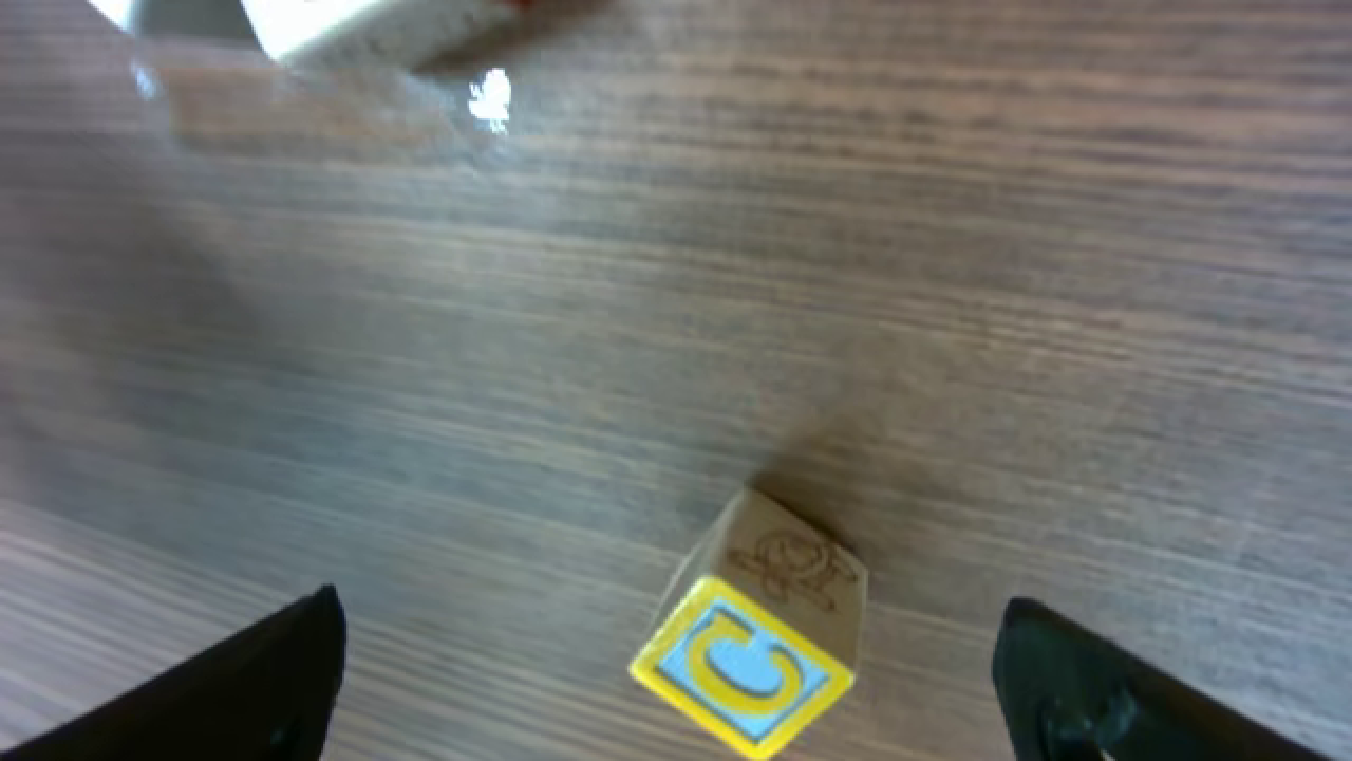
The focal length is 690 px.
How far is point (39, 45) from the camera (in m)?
0.153
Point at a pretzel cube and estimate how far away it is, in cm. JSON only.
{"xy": [748, 656], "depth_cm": 11.1}
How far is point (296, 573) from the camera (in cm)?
18.9
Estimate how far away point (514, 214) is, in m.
0.130
